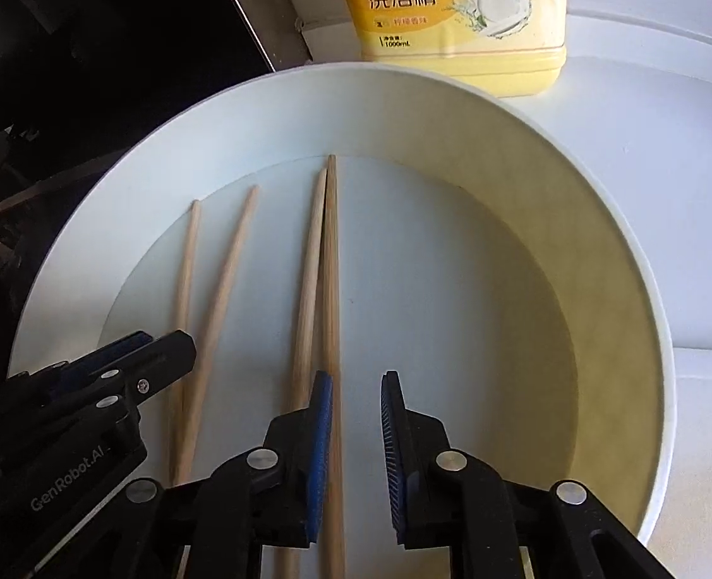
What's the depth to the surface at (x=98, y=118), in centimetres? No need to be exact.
Roughly 29 cm.

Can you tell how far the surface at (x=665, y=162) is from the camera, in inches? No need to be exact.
Roughly 7 in.

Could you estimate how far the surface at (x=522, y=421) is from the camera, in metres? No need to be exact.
Roughly 0.13 m.

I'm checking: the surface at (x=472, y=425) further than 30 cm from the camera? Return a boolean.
False

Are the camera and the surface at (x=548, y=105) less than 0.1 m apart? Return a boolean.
False

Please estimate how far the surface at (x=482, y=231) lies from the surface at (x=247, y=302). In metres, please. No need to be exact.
Roughly 0.12 m.

